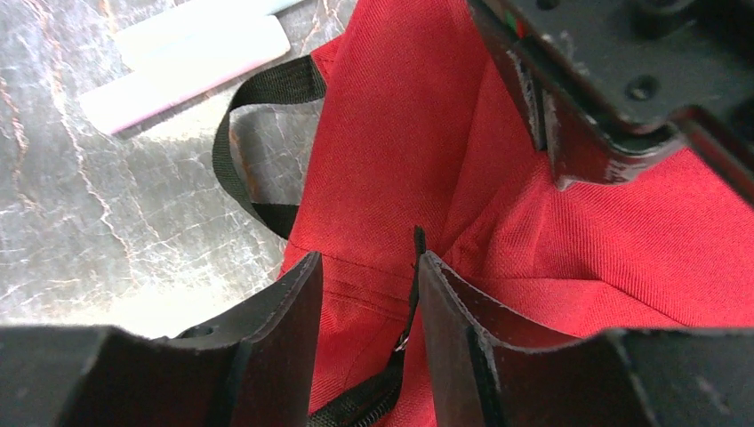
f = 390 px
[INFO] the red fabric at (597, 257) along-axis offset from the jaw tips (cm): 0.7
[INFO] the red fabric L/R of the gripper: right
